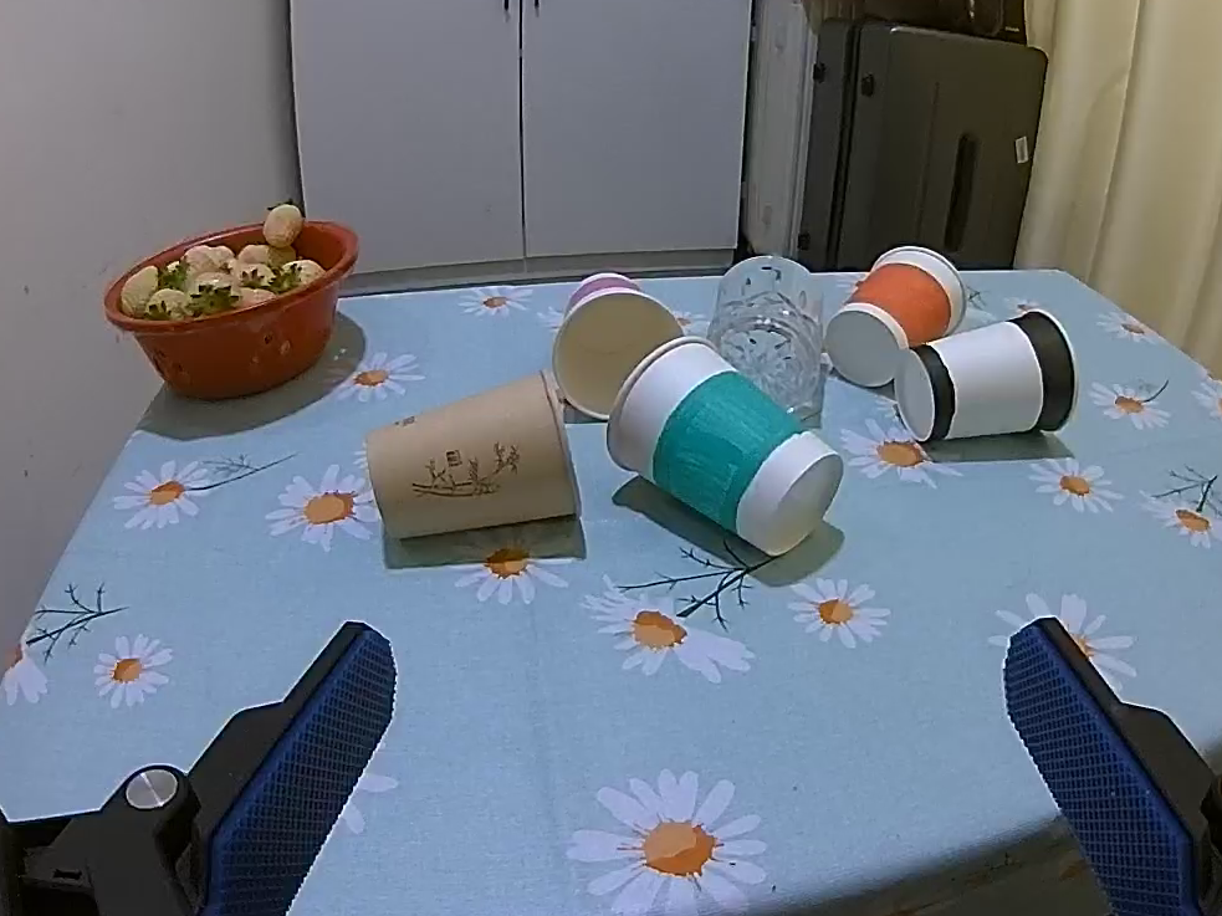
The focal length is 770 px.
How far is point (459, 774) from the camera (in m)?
0.232
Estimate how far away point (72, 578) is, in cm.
27.6
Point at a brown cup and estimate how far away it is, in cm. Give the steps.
Position in the image: (473, 471)
Opposite edges: (457, 400), (482, 530)
Size in pixels = √((482 - 457)² + (530 - 400)²) = 132 px
Actual size ≈ 5.7 cm
Distance from the camera = focal length × actual size / size in pixels = 770 × 5.7 / 132 = 33.2 cm
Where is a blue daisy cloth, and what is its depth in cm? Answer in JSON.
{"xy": [702, 705], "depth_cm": 26.9}
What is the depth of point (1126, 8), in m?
1.017
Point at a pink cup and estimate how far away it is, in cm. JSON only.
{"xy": [606, 347], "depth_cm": 41.9}
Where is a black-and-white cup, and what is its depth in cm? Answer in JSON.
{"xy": [988, 378], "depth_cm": 40.3}
